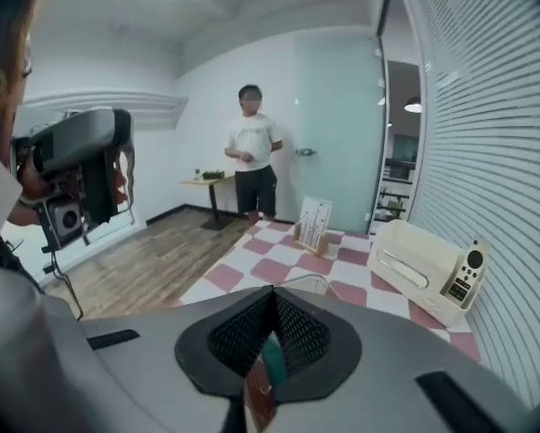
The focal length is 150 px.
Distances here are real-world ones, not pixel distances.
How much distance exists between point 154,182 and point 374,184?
3173mm

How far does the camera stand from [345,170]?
1503 millimetres

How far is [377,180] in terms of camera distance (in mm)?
1396

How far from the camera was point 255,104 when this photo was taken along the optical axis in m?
1.16

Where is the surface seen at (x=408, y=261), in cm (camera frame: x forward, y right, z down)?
(25.5, 30.2, 10.1)

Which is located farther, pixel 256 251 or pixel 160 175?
pixel 160 175

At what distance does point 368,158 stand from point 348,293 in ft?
5.10

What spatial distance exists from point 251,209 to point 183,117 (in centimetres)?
211.0

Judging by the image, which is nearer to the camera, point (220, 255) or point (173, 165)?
point (220, 255)

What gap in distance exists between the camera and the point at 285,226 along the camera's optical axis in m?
0.57

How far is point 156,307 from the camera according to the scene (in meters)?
0.90

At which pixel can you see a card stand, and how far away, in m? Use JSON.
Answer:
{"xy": [312, 222], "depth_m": 0.415}

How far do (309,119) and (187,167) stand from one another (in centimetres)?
221.8

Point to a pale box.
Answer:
(428,265)

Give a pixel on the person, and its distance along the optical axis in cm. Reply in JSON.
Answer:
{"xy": [251, 144], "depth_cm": 128.4}

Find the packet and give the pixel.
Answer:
(262, 380)

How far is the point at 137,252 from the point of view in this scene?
1.46m

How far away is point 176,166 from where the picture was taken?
2601 mm

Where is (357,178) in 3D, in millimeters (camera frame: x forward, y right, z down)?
(1483, 953, -407)

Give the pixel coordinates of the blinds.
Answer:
(494, 155)

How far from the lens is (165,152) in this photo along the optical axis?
2274 millimetres
